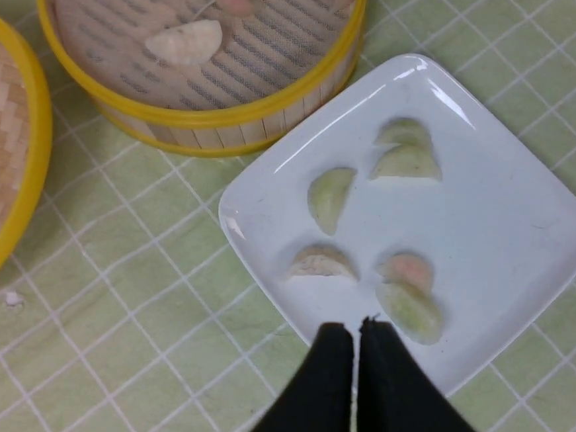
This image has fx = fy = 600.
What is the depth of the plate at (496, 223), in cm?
46.9
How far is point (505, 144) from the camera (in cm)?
49.4
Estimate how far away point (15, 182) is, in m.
0.42
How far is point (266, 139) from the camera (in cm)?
48.0
